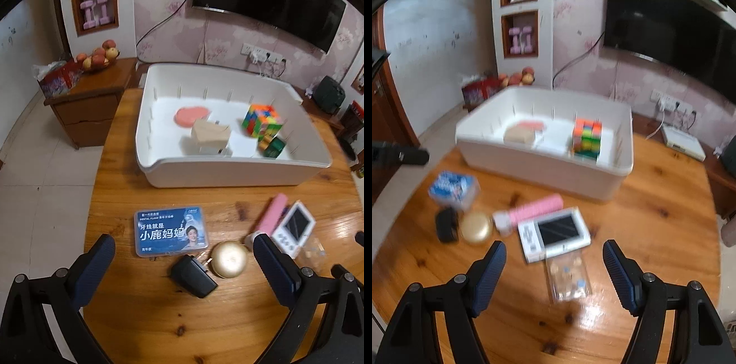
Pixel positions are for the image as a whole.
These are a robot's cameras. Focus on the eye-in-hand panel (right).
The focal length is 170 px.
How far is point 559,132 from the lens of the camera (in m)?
0.412

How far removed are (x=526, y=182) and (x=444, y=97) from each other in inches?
87.51

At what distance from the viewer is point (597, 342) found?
14.2cm

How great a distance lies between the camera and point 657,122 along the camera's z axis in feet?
3.578

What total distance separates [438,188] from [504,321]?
0.238 meters

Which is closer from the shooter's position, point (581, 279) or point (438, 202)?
point (581, 279)

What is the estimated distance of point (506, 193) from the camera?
29.3 centimetres

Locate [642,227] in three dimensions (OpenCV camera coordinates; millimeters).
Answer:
(146, 73, 252)

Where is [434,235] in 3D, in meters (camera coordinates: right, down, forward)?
(-0.204, 0.086, 0.234)

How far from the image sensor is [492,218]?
260 millimetres

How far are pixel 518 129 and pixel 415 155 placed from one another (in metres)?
0.224

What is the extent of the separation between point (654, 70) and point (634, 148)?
0.952 meters

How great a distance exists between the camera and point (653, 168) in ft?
1.133

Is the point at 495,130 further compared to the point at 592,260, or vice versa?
the point at 495,130

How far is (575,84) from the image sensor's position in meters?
1.176

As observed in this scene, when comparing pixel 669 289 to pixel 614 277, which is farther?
pixel 614 277

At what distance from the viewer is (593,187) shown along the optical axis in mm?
255
